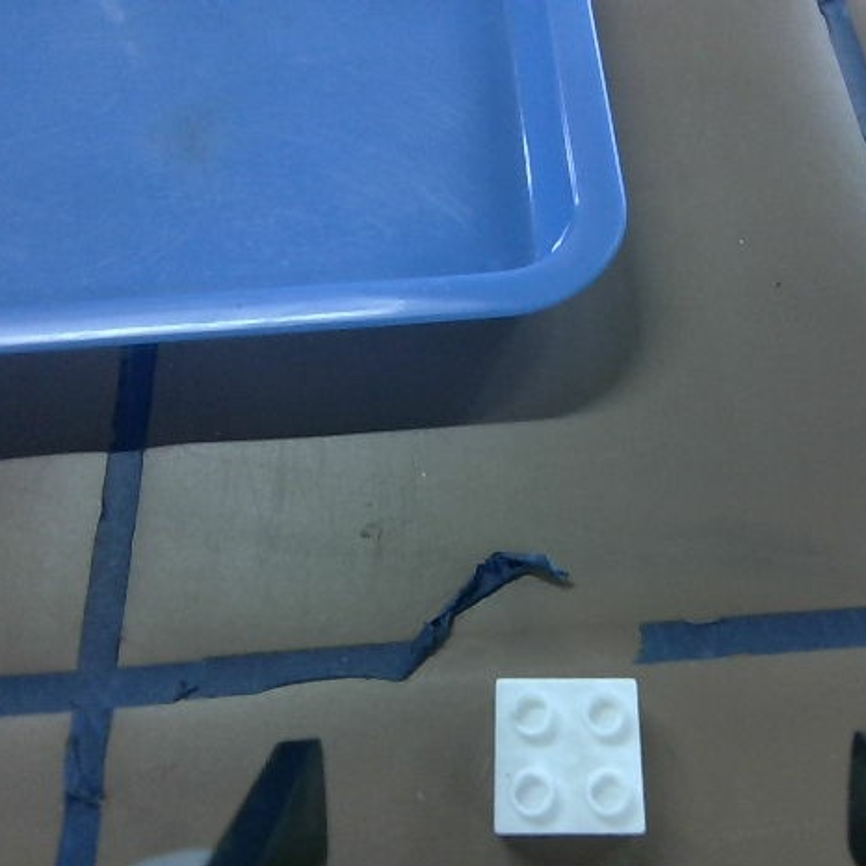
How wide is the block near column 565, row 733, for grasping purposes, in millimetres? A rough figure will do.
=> approximately 31 mm
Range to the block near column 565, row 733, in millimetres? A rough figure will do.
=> approximately 184 mm
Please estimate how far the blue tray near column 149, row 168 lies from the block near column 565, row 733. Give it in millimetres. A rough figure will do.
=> approximately 225 mm
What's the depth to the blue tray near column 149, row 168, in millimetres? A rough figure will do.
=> approximately 282 mm
